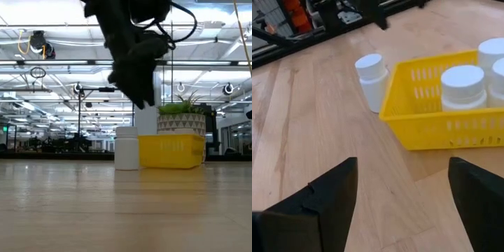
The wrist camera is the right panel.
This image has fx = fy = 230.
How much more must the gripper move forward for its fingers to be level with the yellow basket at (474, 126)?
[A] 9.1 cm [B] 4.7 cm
A
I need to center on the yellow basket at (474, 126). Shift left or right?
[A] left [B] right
B
